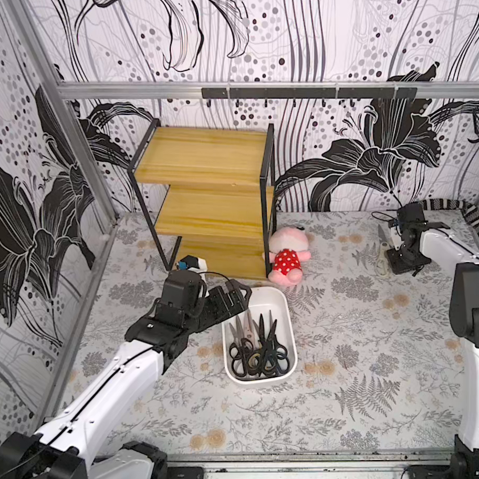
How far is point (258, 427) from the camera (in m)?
0.830
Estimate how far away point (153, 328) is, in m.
0.598
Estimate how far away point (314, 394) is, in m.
0.872
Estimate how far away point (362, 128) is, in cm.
105.8
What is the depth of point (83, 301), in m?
1.086
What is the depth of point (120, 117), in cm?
101.5
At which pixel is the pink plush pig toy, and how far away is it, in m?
(288, 246), 1.072 m
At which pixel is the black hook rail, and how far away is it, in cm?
(206, 92), 92.7 cm
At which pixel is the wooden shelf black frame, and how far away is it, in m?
(220, 182), 0.810 m
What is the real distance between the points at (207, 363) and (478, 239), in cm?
89.2
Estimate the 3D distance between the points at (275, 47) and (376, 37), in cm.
23.0
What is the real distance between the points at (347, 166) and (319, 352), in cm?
54.9
